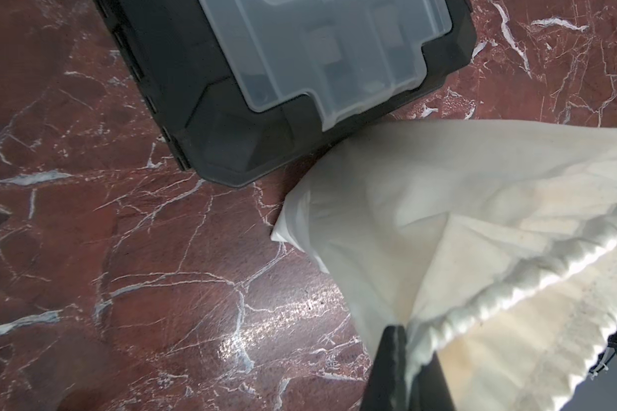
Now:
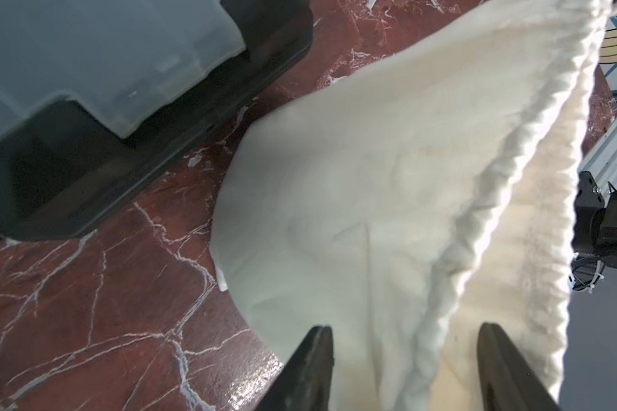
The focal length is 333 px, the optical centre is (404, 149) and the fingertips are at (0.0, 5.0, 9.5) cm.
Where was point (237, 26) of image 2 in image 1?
[426, 70]
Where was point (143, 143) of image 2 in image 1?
[325, 135]
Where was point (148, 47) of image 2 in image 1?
[367, 71]
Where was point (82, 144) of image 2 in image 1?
[307, 129]
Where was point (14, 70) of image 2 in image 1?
[286, 65]
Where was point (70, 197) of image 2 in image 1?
[268, 162]
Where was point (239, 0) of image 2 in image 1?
[434, 51]
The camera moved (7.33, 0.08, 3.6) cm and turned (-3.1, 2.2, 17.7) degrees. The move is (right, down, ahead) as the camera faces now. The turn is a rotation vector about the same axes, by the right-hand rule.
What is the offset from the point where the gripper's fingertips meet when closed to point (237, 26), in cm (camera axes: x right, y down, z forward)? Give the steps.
Match in image 1: (426, 70)
Lens distortion: small
With the camera's turn undone = (426, 70) rotated by (3.1, -2.2, -17.7) degrees = (385, 50)
Shift in x = 385 - 237 = 148 px
Pixels from centre = 385 - 404 = -19 px
Depth = (focal length * move right - pixels from centre * move ahead) / shift = (333 * 7.33 - (-19) * 3.6) / 148 = (2440.89 - (-68.4)) / 148 = 2509.29 / 148 = 17.0 cm
Right of the camera: about -8.5 cm
Down from the camera: about -5.9 cm
Offset = (right, down, depth) - fingertips = (-8.5, -5.9, 17.0) - (0.0, 5.0, 9.5) = (-8.5, -10.9, 7.5) cm
Is that point where the fingertips would close? no
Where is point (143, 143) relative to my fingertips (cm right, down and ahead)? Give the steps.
Match in image 1: (325, 135)
Lens distortion: small
With the camera's turn undone = (325, 135) rotated by (3.1, -2.2, -17.7) degrees = (308, 144)
Shift in x = 308 - 143 = 165 px
Pixels from centre = 308 - 404 = -96 px
Depth = (focal length * move right - pixels from centre * move ahead) / shift = (333 * 7.33 - (-96) * 3.6) / 165 = (2440.89 - (-345.6)) / 165 = 2786.49 / 165 = 16.9 cm
Right of the camera = (x - centre x) * depth / focal length = (143 - 404) * 16.9 / 333 = -13.2 cm
Down from the camera = (y - centre y) * depth / focal length = (143 - 149) * 16.9 / 333 = -0.3 cm
Offset = (right, down, depth) - fingertips = (-13.2, -0.3, 16.9) - (0.0, 5.0, 9.5) = (-13.2, -5.3, 7.4) cm
Is that point where the fingertips would close? no
